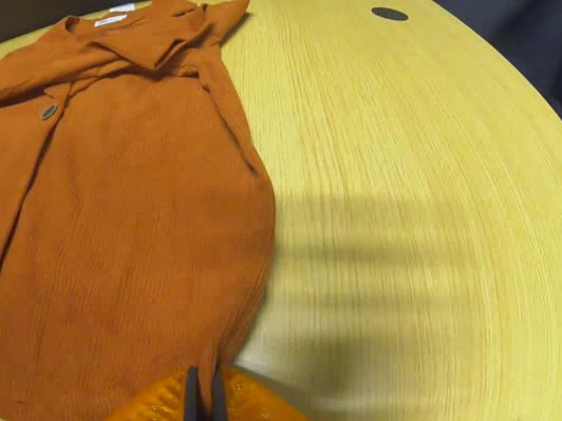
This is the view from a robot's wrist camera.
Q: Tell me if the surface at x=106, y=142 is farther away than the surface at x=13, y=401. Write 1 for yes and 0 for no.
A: 1
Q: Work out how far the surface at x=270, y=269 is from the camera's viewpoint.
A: 7.6 in
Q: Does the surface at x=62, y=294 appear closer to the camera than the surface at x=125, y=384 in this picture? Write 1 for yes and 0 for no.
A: 0
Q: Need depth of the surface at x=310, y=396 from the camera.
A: 5.9 in
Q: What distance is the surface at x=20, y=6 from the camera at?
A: 15.4 in
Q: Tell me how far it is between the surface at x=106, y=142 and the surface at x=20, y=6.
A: 20.8 in
